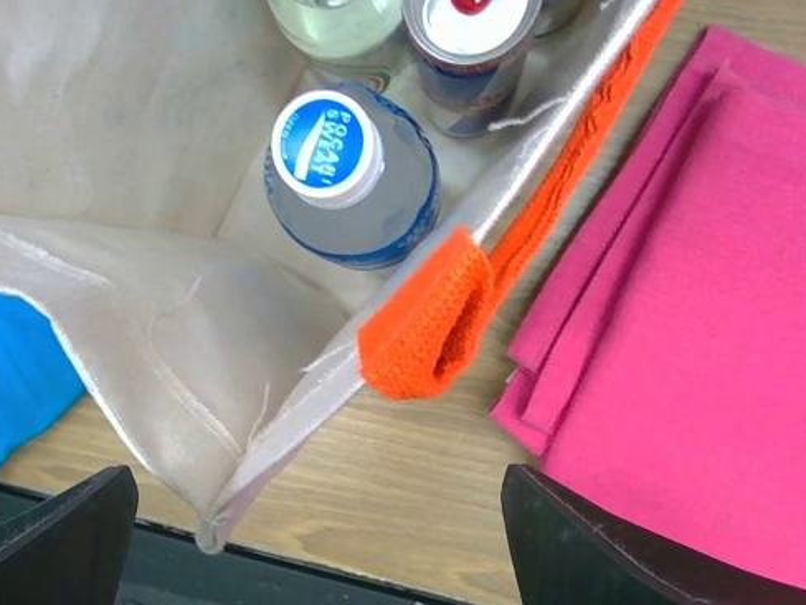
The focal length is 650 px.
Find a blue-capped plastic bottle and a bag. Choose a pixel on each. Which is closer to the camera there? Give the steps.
Blue-capped plastic bottle: pixel (349, 162), depth ~ 18.3 cm
Bag: pixel (60, 149), depth ~ 23.3 cm
Comparison: 18.3 < 23.3
Closer: blue-capped plastic bottle
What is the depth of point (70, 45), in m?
0.216
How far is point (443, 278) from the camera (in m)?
0.143
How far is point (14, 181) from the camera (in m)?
0.214
